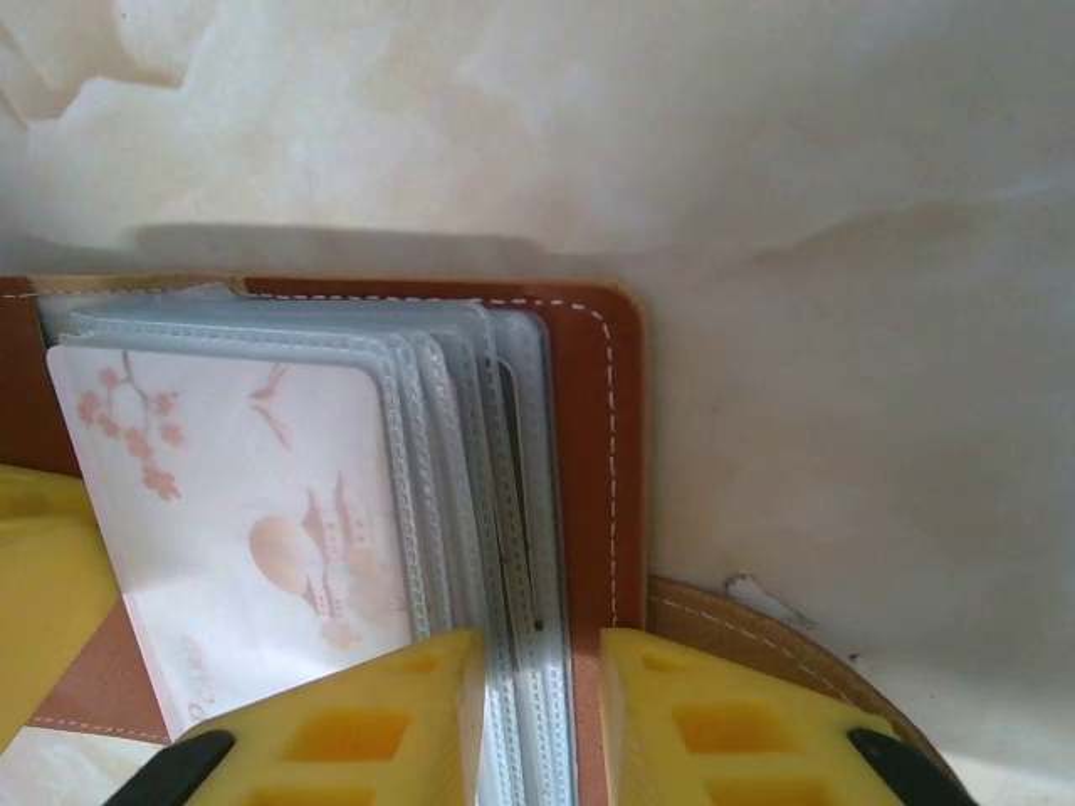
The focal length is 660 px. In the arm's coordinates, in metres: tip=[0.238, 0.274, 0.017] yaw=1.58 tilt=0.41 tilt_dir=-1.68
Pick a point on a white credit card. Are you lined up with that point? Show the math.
White credit card: at (252, 521)
Going straight down, the gripper lands at: (542, 659)
Offset right in the image ≈ -0.039 m
Offset up in the image ≈ 0.019 m
Image right, in the arm's axes = (cos(yaw), sin(yaw)) = (cos(1.58), sin(1.58)) = (-0.009, 1.000)
Image up, in the arm's axes = (-sin(yaw), cos(yaw)) = (-1.000, -0.009)
Move = offset right · image right + offset up · image up = -0.039 · (-0.009, 1.000) + 0.019 · (-1.000, -0.009) = (-0.019, -0.039) m
Goal = tip + move = (0.238, 0.274) + (-0.019, -0.039) = (0.219, 0.235) m
Length of the move = √((-0.019)² + (-0.039)²) = 0.043 m
Lined up (within 0.02 m)? 0.043 ≥ 0.02, so no
